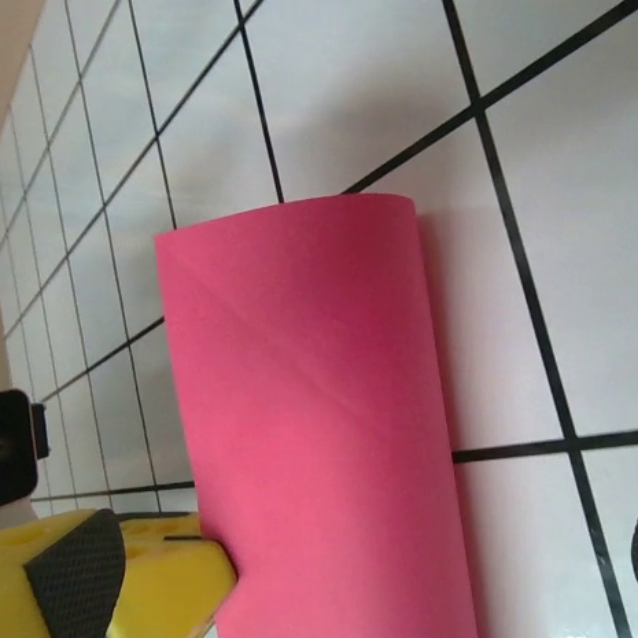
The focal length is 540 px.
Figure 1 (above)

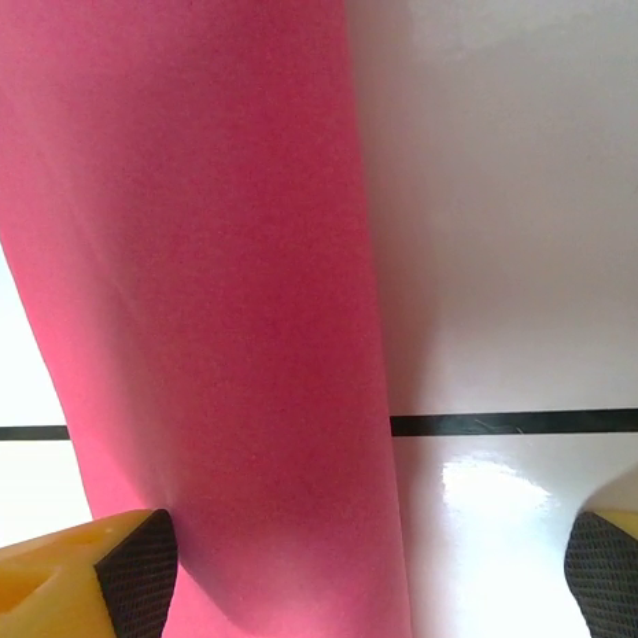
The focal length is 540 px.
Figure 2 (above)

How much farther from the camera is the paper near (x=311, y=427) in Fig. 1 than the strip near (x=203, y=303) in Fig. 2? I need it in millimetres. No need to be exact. 59 millimetres.
